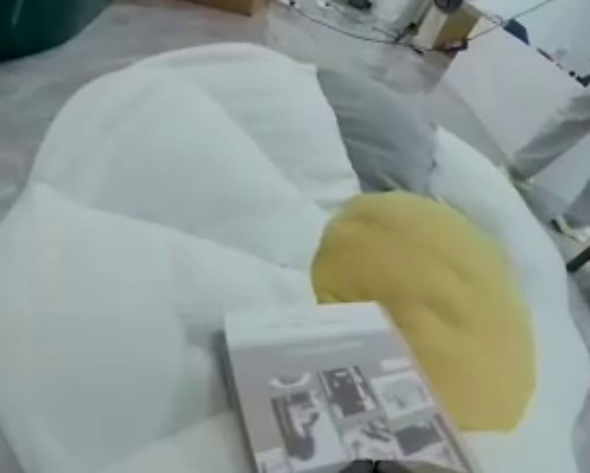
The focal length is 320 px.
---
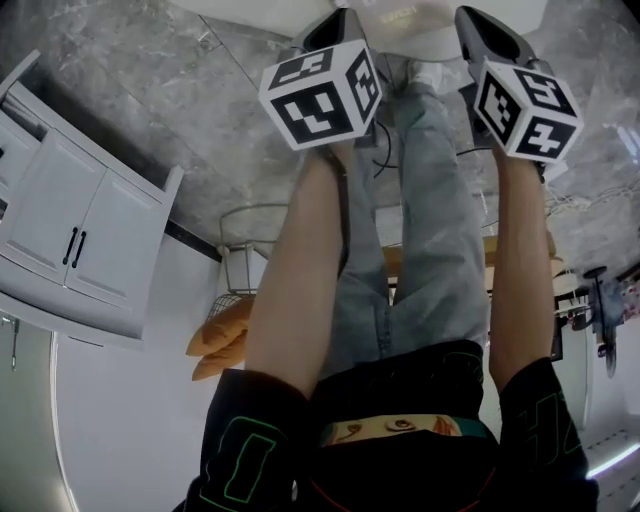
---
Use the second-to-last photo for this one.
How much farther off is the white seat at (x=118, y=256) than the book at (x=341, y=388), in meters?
0.066 m
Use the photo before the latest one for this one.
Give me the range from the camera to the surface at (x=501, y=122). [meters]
1.667 m
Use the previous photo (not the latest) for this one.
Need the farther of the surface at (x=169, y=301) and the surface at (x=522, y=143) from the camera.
The surface at (x=522, y=143)
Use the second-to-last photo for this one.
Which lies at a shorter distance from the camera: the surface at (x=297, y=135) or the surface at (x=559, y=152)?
The surface at (x=297, y=135)
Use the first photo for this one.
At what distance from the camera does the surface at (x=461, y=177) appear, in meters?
0.566 m
